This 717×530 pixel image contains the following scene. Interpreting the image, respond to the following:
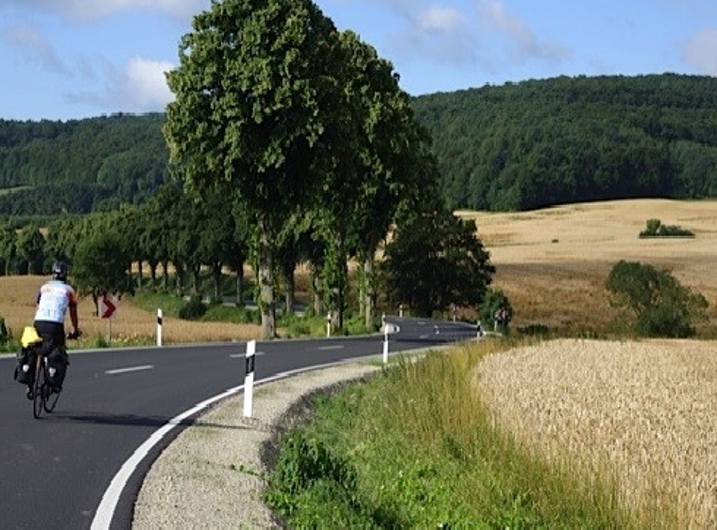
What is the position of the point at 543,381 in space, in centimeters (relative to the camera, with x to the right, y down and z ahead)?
(313, 197, 1976)

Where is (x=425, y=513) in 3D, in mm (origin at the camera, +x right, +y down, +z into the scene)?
(633, 2363, 11113)

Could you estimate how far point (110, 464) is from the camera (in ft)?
38.4

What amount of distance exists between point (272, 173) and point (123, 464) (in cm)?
2995

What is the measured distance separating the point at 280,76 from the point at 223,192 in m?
5.26

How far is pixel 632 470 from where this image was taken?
33.3 feet

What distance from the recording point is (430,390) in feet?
63.0

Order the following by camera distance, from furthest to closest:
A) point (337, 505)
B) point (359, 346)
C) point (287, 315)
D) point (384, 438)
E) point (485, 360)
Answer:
point (287, 315)
point (359, 346)
point (485, 360)
point (384, 438)
point (337, 505)

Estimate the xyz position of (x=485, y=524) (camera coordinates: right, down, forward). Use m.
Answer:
(1.10, 2.26, 10.19)

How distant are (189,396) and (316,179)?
23.2 meters

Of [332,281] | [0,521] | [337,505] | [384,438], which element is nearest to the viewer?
[0,521]

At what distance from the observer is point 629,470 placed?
10166 mm

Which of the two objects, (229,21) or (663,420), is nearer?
(663,420)

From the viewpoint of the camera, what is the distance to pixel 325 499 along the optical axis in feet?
35.5

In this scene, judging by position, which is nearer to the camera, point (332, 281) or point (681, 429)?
point (681, 429)

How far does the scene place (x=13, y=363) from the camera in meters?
23.4

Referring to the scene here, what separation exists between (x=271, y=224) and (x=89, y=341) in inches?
450

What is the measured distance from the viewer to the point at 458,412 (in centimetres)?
1563

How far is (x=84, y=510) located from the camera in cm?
944

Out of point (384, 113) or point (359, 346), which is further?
point (384, 113)

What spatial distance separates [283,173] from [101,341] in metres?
11.2

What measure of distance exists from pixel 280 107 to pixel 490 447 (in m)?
27.4

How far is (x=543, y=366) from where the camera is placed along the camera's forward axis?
77.2 ft
